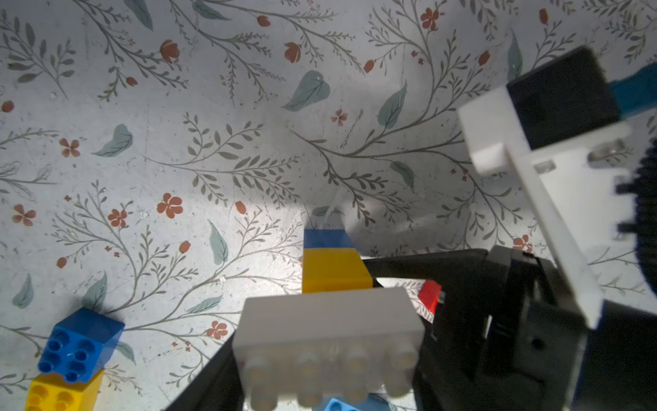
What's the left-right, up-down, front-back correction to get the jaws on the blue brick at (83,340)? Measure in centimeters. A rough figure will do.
left 16; down 6; forward 4
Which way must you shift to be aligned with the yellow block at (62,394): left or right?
left
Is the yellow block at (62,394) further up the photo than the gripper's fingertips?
no
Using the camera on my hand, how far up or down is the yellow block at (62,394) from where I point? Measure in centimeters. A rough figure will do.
down 9
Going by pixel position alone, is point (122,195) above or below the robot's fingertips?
above
